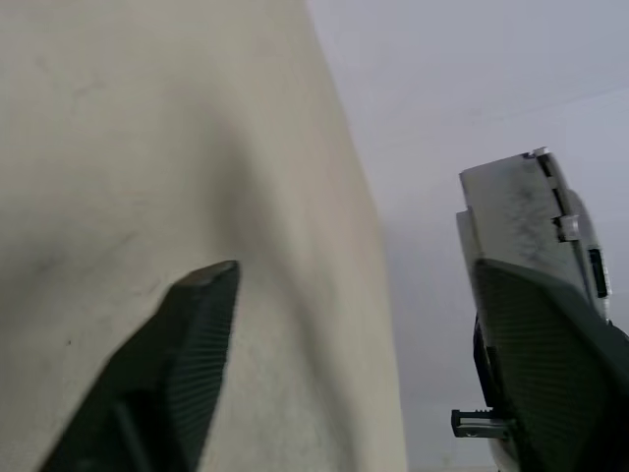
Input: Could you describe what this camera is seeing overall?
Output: A broad, smooth beige surface with a soft shadow across it fills the left side, next to a plain pale background. Two dark, blurry gripper fingers reach in from the bottom, and a worn grey boxy device with dark parts beneath it is on the right.
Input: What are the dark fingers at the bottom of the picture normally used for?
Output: They are normally used for gripping and holding objects.
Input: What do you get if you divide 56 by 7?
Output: Dividing 56 by 7 gives 8.
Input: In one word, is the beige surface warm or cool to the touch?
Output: Unknown
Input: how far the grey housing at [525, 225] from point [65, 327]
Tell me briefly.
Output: Around 141 millimeters.
